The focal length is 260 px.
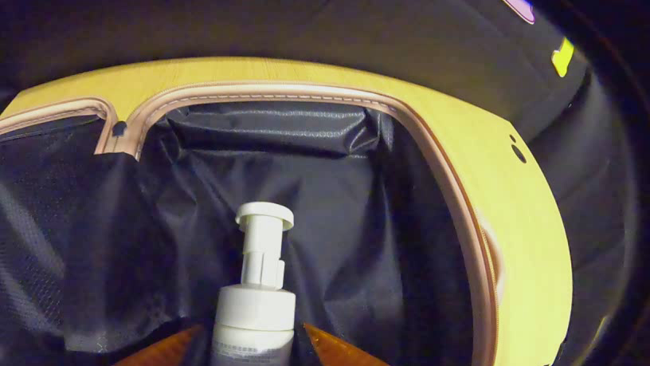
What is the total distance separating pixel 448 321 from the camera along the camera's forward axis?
154 mm

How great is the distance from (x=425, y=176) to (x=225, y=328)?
0.183 metres

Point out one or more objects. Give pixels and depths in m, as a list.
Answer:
- white pump bottle (250, 345): 0.092 m
- open suitcase (381, 186): 0.230 m

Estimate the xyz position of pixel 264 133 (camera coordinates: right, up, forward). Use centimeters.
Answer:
(-4.6, 4.5, 19.7)

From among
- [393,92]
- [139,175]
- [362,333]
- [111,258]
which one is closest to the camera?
[111,258]

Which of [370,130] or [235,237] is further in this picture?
[370,130]

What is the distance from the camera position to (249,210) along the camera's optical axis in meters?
0.129

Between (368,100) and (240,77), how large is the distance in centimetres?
18.2

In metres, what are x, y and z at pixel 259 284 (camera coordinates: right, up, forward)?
(-0.030, -0.056, 0.114)

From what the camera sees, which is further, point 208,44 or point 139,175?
point 208,44

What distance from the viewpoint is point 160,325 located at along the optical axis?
105 mm

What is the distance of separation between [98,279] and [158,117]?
133 mm

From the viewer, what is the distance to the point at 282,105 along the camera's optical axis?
0.195 m

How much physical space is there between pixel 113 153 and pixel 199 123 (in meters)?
0.074

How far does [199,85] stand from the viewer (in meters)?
0.165

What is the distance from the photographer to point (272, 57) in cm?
33.3

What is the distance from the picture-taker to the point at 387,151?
0.757 ft

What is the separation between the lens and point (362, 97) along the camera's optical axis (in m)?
0.213
